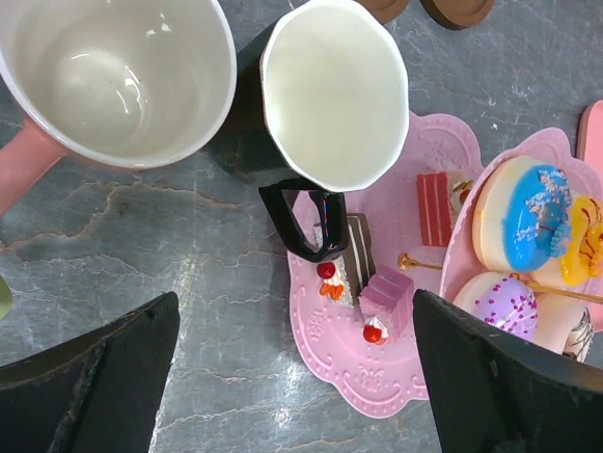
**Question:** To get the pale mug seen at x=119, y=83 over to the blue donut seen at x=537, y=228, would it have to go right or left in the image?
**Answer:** Right

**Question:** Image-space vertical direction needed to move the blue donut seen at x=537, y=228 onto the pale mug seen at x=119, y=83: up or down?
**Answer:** Up

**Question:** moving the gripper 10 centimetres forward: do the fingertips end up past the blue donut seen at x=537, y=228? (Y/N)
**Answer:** Y

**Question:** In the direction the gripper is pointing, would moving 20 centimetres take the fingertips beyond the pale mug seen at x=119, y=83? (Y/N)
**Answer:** Y

